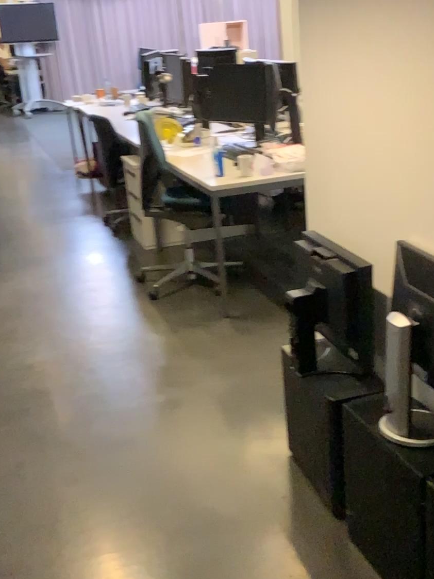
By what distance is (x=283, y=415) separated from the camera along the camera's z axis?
3.27 meters

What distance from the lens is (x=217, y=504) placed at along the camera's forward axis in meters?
2.78

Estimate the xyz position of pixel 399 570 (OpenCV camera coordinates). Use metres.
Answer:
(0.51, 0.79, 2.24)

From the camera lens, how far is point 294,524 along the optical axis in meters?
2.63

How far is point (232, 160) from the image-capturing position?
467cm

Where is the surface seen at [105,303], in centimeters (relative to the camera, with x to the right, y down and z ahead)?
(-65, 8, 487)

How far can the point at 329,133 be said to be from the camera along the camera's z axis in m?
2.71

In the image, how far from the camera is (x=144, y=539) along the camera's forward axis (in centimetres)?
262

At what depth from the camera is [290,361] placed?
2.66 metres

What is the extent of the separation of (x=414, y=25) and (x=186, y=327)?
8.39ft

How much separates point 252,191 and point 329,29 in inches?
73.6

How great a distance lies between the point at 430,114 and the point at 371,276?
0.60m

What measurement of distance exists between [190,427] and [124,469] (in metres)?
0.38

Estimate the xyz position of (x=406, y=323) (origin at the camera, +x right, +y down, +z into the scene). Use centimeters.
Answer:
(49, 9, 208)

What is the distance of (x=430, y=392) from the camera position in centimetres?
216

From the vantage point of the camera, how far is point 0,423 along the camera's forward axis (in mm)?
3505
